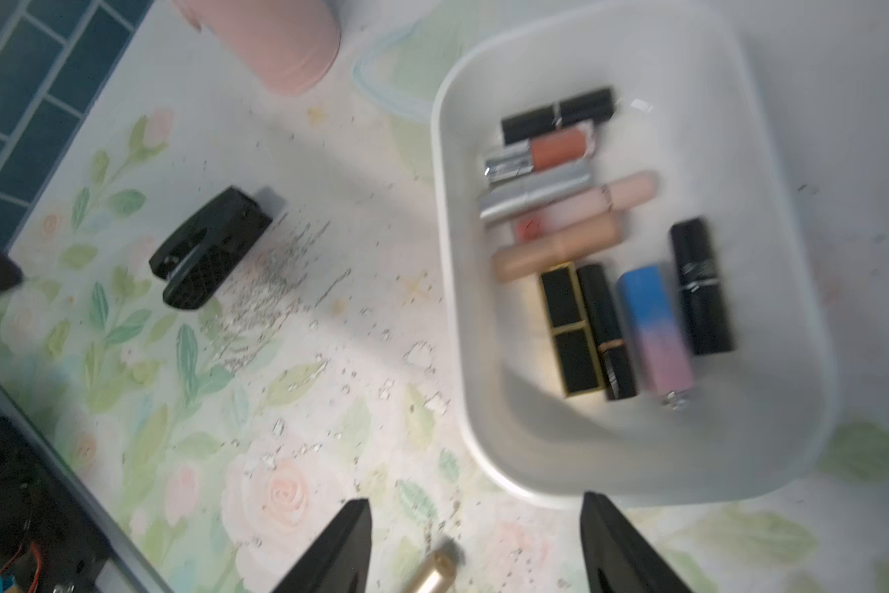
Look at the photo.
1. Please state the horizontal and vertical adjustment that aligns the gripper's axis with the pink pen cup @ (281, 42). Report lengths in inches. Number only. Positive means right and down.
(-6.1, -5.9)
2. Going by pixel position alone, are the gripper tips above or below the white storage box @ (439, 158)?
below
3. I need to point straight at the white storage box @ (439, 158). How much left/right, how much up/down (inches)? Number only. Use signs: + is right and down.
(-0.7, -3.0)
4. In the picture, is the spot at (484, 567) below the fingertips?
yes
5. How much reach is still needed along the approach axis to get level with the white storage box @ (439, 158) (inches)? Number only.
6.0
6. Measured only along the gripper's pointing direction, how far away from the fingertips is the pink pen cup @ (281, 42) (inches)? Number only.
11.1
